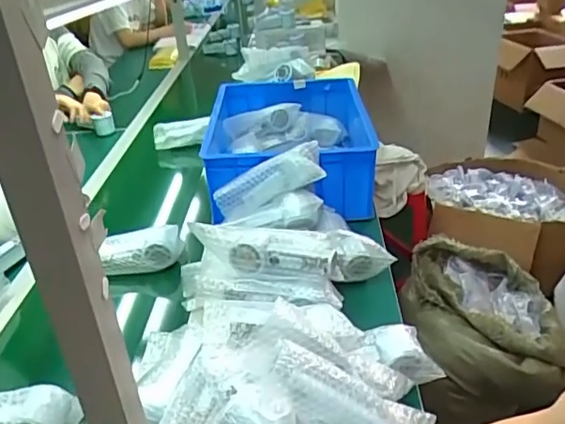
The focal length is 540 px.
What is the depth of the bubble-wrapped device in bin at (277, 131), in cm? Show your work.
Edge pixels: (225, 134), (338, 120)
Physical size ≈ 28.2 cm
Apparent size = √((338 - 225)² + (134 - 120)²) = 114 px
Distance = focal length × physical size / apparent size = 540 × 28.2 / 114 = 133.6 cm
